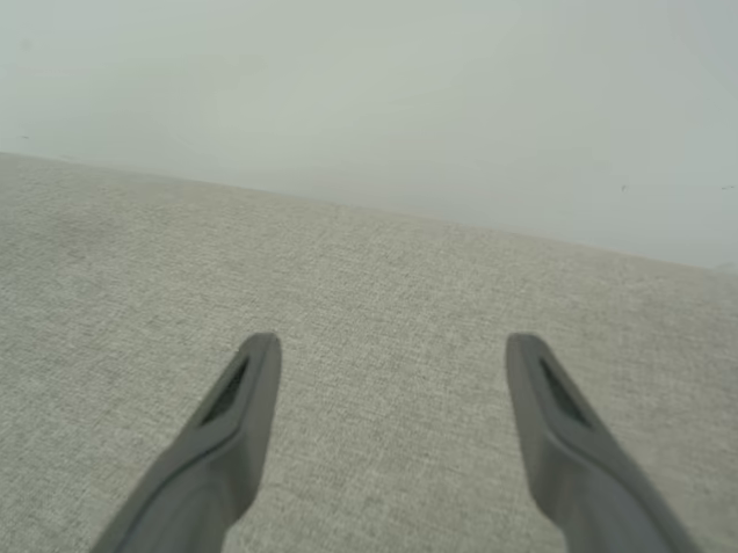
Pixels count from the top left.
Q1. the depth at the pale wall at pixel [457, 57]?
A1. 0.453 m.

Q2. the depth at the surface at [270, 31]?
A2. 0.507 m.

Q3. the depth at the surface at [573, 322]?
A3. 0.235 m.

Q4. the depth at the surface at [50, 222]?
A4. 0.334 m.

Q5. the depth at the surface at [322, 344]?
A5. 0.224 m.

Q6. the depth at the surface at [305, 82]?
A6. 0.518 m.

